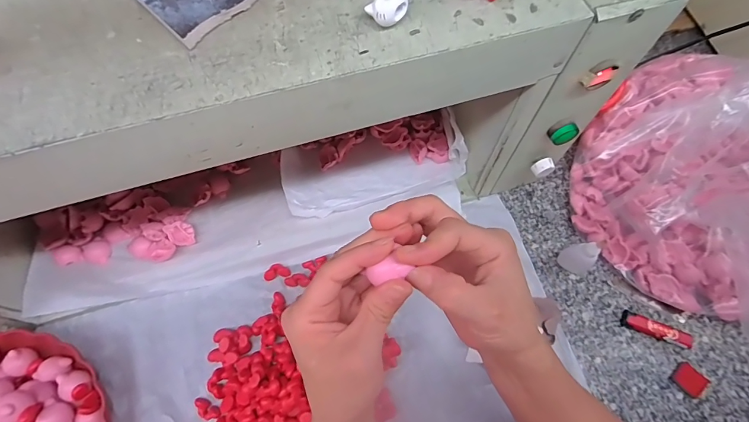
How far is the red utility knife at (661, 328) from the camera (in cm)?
45.9
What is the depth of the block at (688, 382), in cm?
43.9
